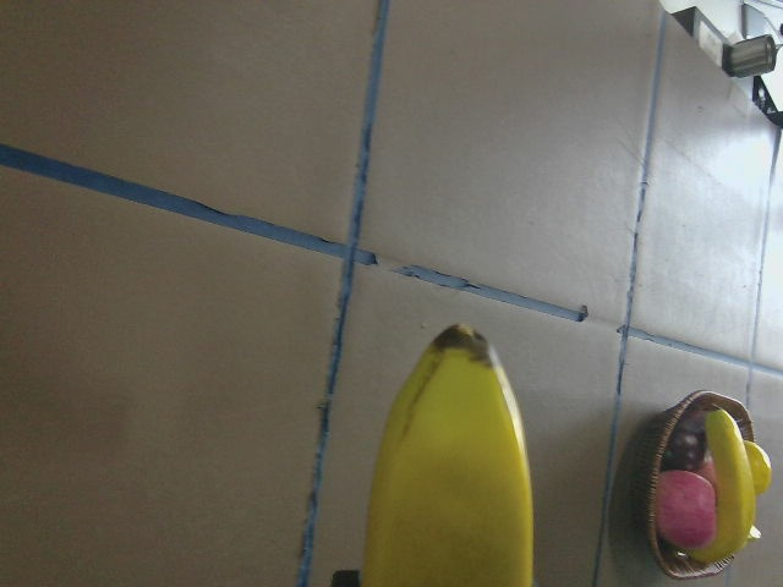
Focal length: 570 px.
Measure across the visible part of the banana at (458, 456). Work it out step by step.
True size ≈ 3.9 cm
Opposite edges: (378, 456), (525, 456)
Size in the image = 525 - 378 = 147 px
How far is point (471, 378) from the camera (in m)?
0.143
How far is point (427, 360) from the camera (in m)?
0.161
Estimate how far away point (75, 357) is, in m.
0.306
